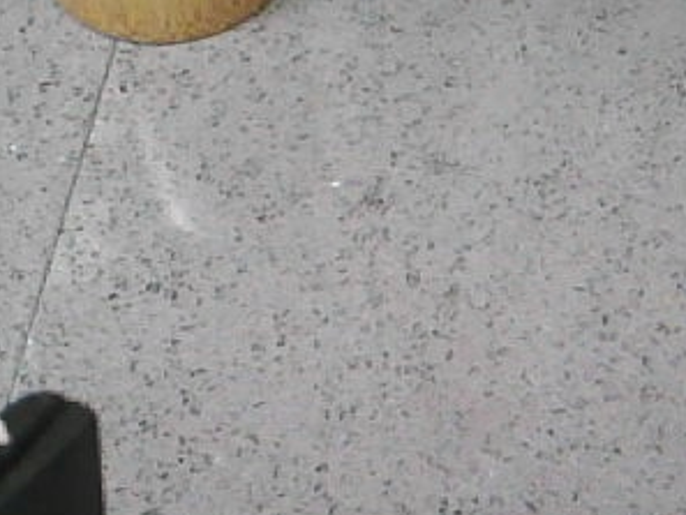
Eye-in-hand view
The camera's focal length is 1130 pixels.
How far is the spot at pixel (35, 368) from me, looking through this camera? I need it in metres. 0.303 metres
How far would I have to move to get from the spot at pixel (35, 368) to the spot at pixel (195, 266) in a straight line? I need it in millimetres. 47 millimetres
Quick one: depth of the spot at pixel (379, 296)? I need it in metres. 0.308 metres
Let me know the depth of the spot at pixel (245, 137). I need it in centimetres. 33.2 centimetres
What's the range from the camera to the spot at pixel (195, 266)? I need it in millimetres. 314 millimetres
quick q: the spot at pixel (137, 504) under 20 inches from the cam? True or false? True
